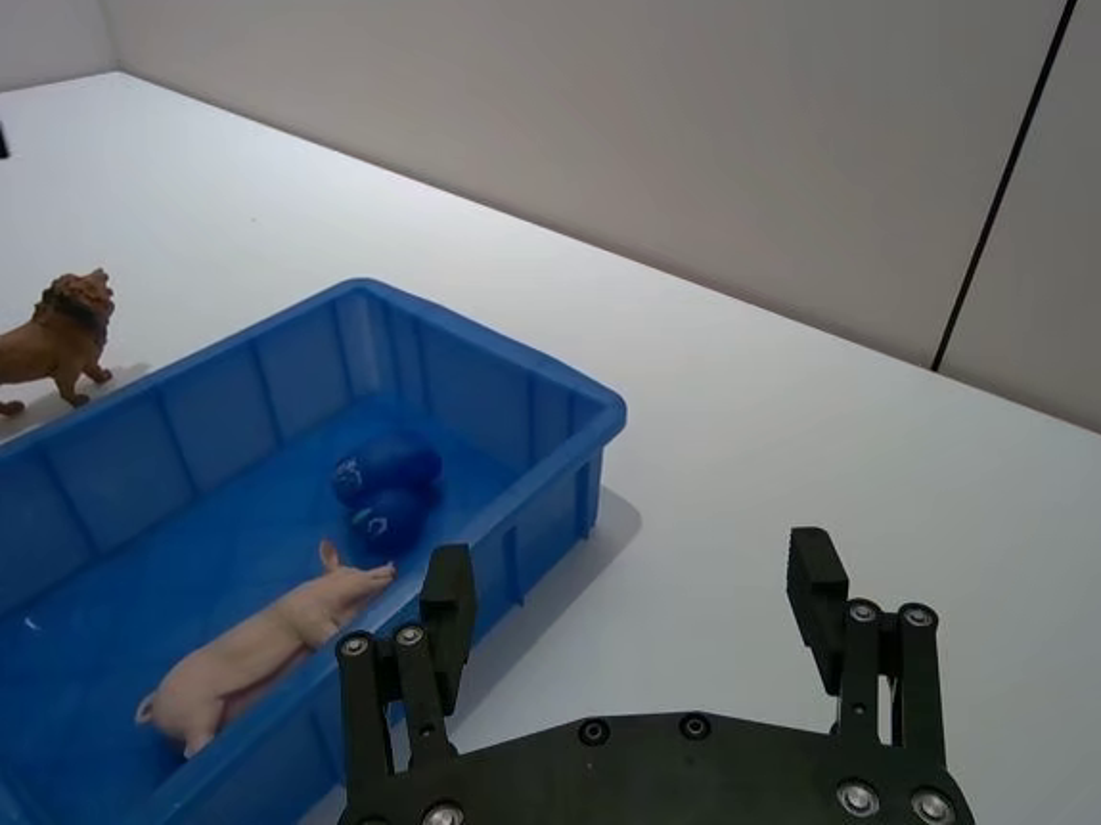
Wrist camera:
true width of the small blue toy located at <397, 460> ... 23 mm
the small blue toy located at <397, 460> real-world length ... 47 mm
